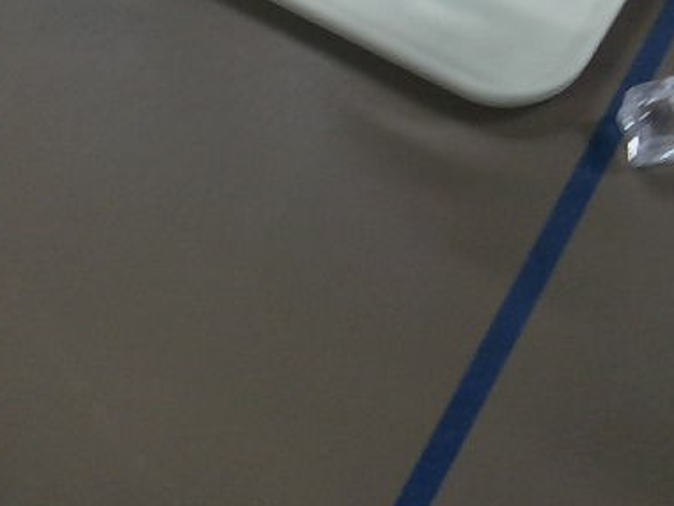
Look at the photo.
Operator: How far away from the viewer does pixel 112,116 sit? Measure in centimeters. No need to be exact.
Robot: About 32 cm from the camera.
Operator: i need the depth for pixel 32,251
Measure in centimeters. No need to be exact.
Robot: Depth: 30 cm.
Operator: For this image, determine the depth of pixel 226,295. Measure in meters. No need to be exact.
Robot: That's 0.29 m.
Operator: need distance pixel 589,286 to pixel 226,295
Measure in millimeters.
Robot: 125 mm
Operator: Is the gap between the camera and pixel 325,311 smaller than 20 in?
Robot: yes
